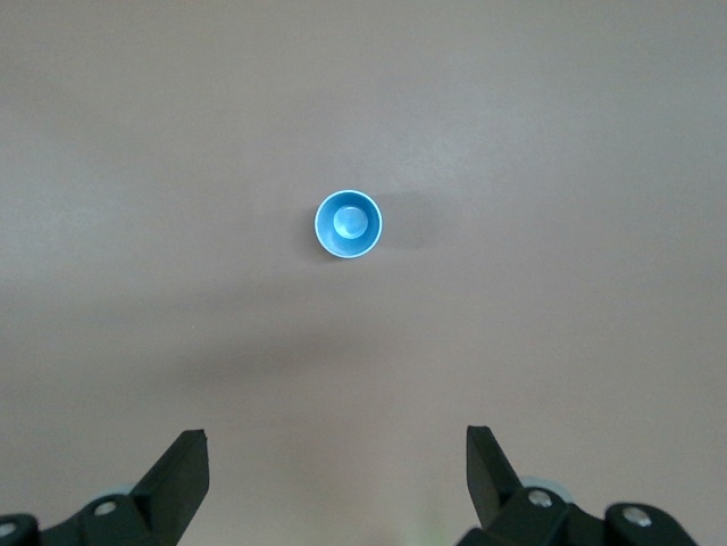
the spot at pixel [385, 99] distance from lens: 59 cm.
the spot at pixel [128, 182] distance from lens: 61 cm.
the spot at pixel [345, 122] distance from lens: 59 cm.
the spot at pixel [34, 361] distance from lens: 65 cm.
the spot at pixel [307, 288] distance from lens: 63 cm.
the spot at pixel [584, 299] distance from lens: 63 cm.
